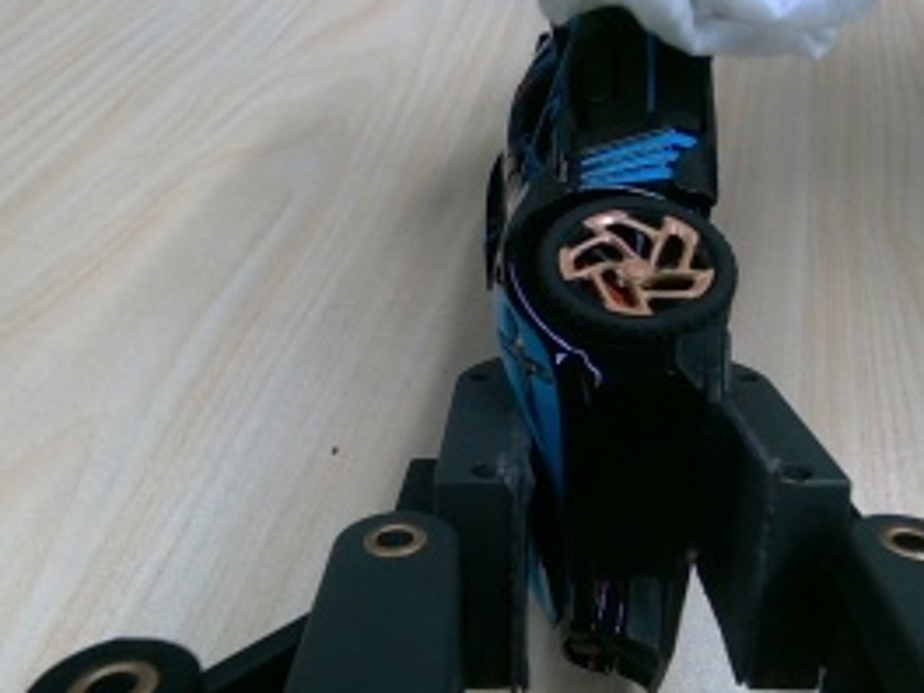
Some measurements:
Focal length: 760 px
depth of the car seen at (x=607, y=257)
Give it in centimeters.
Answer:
7.1 centimeters.
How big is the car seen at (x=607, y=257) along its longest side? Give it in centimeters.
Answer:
I'd guess 7.9 centimeters.
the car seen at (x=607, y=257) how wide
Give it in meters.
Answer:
That'd be about 0.022 meters.
